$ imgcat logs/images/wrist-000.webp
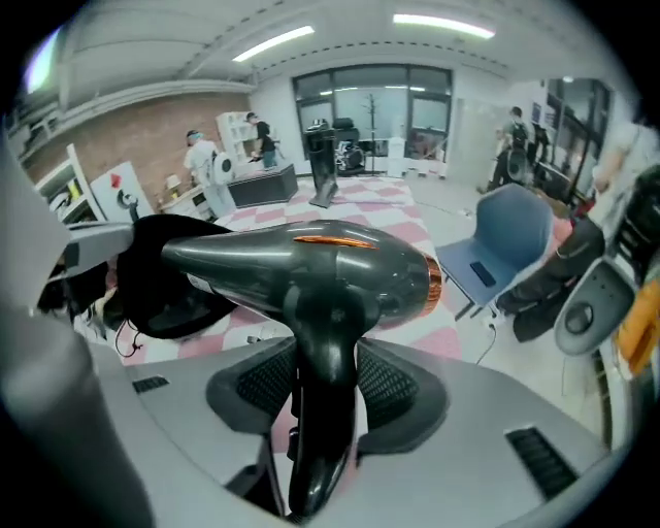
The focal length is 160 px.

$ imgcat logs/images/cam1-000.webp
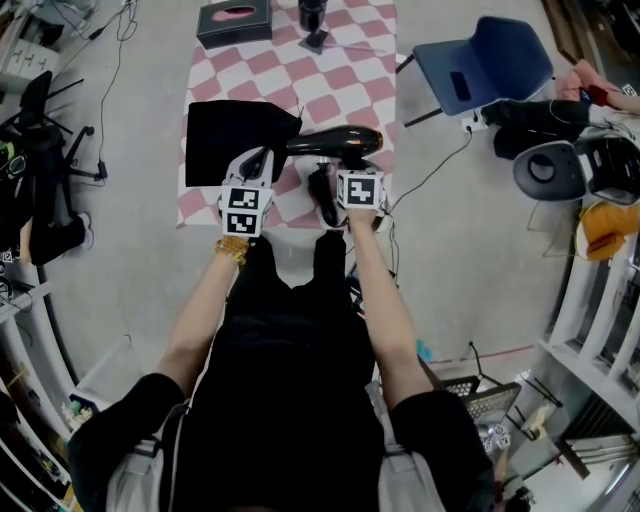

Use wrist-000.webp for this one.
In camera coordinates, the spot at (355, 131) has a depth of 199.1 centimetres.
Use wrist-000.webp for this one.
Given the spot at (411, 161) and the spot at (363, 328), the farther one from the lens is the spot at (411, 161).
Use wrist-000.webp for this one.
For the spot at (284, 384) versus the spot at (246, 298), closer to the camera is the spot at (284, 384).
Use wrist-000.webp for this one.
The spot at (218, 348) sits 16.1 centimetres from the camera.
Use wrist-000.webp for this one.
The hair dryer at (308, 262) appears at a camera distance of 9.9 centimetres.
